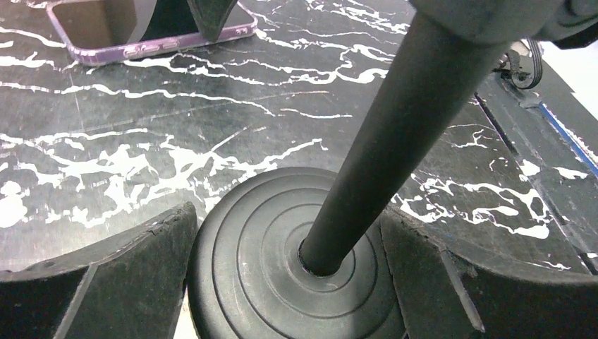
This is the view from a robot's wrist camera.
the pole at (441, 66) sideways correction	right: 2.6 centimetres
the round dark disc at (258, 299) side relative to gripper (left/right)	left
required lateral move for the phone at (113, 31)	left
gripper advance needed to reach the phone at (113, 31)	14.9 centimetres
